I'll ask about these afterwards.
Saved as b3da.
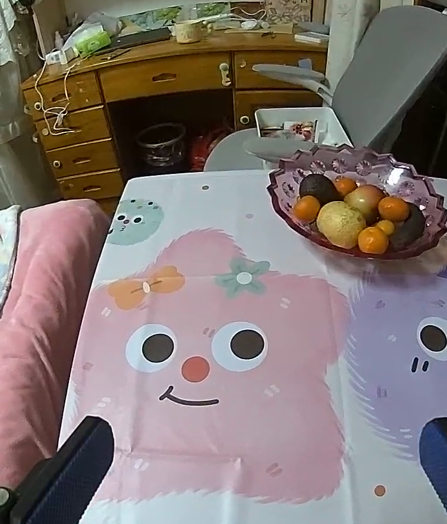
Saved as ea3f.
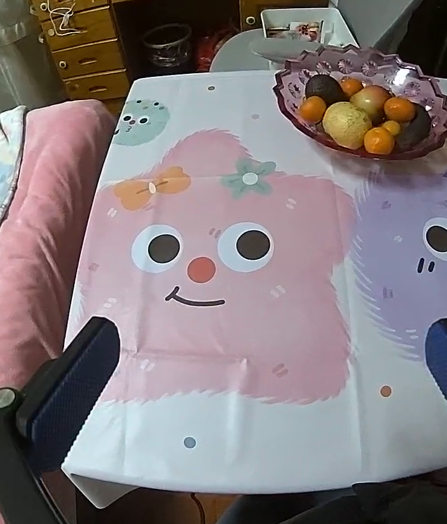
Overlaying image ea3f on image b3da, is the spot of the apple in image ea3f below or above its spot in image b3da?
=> above
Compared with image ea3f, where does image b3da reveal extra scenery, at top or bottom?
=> top
